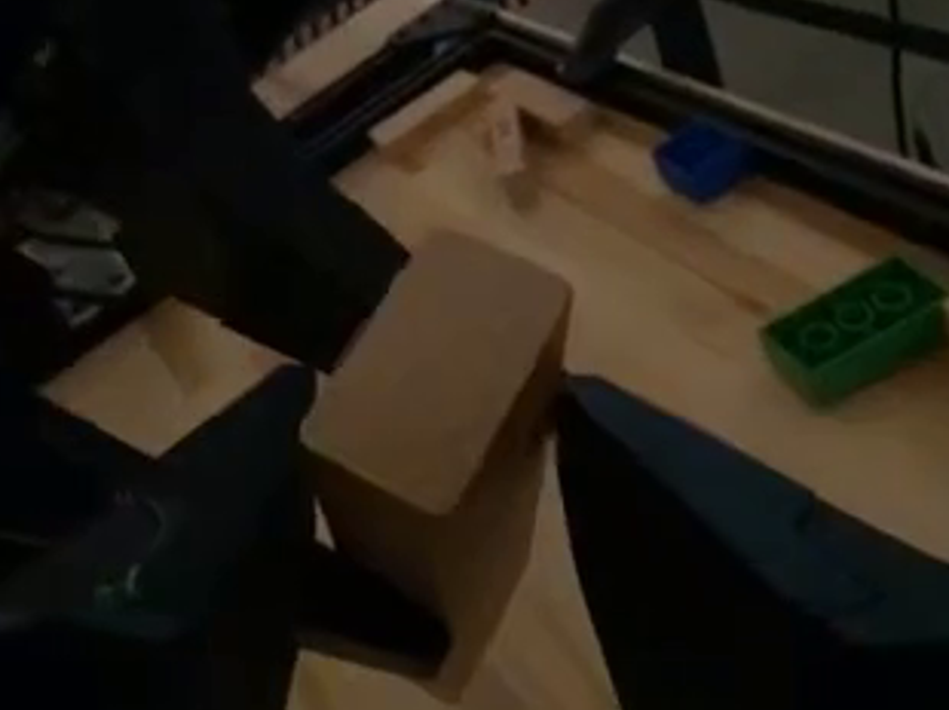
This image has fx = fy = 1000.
from the camera's view, the blue brick at pixel (x=699, y=160) is, relative to the green brick at pixel (x=855, y=328), on the left.
Considering only the image's vertical axis, the way the green brick at pixel (x=855, y=328) lies from the blue brick at pixel (x=699, y=160) is down.
